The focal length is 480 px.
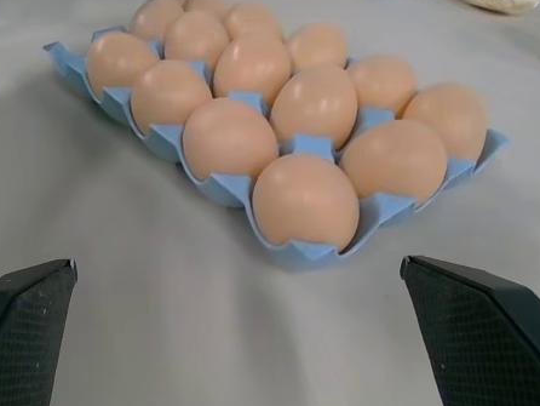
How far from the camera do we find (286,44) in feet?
1.00

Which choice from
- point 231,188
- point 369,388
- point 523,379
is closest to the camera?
point 523,379

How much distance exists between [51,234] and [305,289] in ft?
0.39

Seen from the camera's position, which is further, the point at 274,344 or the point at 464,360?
the point at 274,344

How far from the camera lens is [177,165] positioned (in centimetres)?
26.4

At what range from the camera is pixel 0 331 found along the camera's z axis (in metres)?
0.06

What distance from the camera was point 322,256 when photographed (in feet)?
0.59

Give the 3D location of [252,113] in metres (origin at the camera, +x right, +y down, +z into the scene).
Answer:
(-0.009, -0.041, 0.224)

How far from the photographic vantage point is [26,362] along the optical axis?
0.227 feet

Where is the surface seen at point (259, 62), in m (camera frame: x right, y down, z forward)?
(-0.006, -0.077, 0.267)

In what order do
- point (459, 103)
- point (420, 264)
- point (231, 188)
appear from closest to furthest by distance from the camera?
point (420, 264)
point (231, 188)
point (459, 103)

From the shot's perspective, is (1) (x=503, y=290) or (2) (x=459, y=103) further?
(2) (x=459, y=103)

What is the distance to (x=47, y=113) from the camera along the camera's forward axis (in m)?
0.29

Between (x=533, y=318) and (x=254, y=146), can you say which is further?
(x=254, y=146)

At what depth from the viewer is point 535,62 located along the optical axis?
1.424 feet

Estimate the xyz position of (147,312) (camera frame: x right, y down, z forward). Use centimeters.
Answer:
(-4.9, 4.3, 18.3)

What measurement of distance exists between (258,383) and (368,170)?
0.10 meters

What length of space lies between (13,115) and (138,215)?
4.91 inches

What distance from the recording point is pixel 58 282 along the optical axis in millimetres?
87

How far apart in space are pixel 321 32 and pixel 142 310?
20.7cm

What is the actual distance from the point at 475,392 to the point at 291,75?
0.23m

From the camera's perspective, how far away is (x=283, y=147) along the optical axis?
0.754 ft

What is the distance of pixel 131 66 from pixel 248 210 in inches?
4.72
